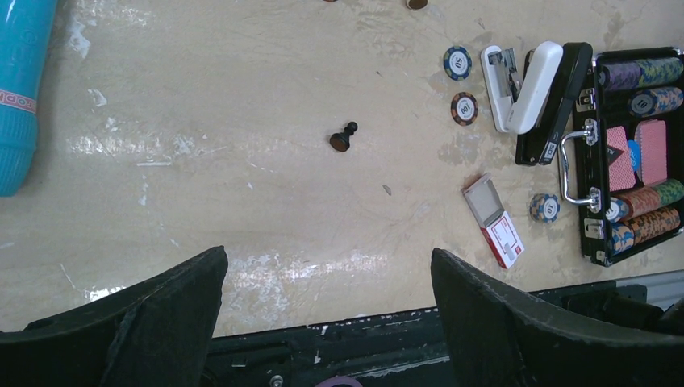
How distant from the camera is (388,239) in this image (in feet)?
1.272

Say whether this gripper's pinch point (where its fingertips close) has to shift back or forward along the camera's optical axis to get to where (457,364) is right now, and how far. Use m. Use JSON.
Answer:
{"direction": "back", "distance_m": 0.034}

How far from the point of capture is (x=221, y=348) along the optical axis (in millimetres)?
322

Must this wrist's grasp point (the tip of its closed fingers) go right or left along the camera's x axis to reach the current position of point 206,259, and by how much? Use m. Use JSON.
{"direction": "left", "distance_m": 0.043}

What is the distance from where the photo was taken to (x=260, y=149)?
0.326 m

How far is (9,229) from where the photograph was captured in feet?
0.848

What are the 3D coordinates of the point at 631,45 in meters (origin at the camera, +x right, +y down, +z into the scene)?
(0.445, -0.236, 0.536)

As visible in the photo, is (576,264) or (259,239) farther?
(576,264)

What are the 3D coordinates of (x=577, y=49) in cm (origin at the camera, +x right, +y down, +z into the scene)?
(26.4, -16.9, 39.3)

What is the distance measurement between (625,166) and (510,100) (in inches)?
9.11

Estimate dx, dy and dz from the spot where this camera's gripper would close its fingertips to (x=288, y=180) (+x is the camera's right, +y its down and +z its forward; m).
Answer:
(-0.050, -0.040, 0.190)

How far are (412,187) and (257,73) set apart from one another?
203 millimetres

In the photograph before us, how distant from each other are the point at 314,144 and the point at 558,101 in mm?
299

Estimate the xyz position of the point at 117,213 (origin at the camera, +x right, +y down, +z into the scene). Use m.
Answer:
(-0.191, 0.014, 0.285)

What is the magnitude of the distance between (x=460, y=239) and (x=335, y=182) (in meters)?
0.180

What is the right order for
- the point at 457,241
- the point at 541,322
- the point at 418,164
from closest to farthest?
the point at 541,322 < the point at 418,164 < the point at 457,241

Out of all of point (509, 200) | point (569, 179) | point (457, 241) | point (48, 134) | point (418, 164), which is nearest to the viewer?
point (48, 134)

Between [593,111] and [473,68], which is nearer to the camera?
[473,68]

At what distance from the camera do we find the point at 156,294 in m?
0.092

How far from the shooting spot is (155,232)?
0.973 ft

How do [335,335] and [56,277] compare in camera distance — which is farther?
[335,335]

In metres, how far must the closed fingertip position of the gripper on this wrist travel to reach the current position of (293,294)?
0.219

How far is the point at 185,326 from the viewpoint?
0.350 feet

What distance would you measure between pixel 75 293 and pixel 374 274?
0.272 m

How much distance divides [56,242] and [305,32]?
0.279 m

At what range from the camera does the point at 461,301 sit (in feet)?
0.360

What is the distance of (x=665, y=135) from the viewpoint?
0.547m
